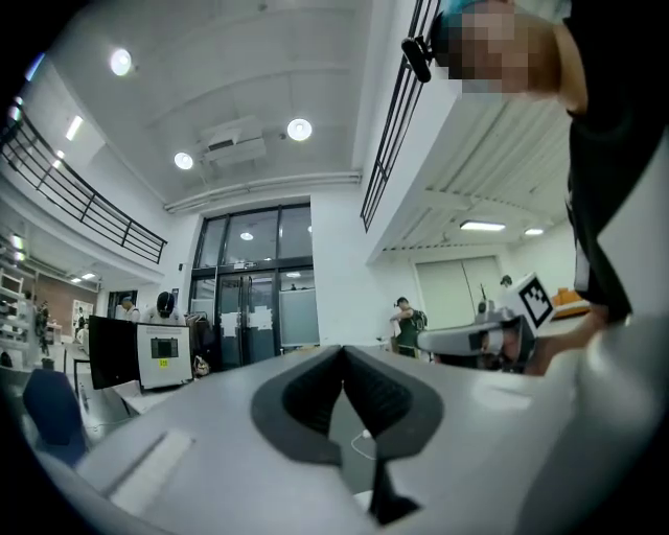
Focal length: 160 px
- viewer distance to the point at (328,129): 11.0 ft
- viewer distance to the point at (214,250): 12.5 ft
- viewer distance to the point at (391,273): 11.5 ft
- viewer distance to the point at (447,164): 4.4 ft
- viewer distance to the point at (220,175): 12.5 ft
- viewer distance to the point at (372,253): 9.8 ft
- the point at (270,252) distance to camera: 12.7 ft
